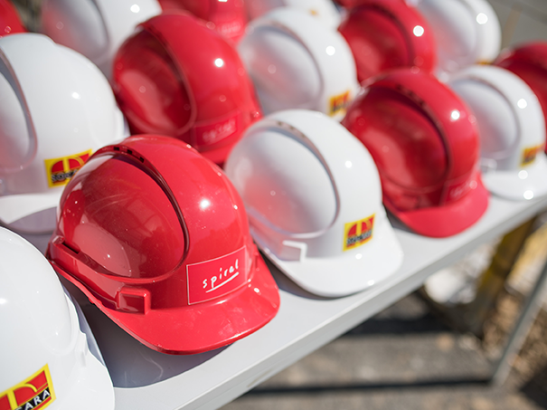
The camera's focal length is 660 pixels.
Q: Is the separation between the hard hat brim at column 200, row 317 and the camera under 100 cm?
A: yep
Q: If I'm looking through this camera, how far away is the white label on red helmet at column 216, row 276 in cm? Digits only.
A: 68.8
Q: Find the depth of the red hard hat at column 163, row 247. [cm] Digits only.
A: 65.4
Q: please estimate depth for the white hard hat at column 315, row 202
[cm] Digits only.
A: 76.9
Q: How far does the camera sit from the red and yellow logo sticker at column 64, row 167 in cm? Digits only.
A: 77.6
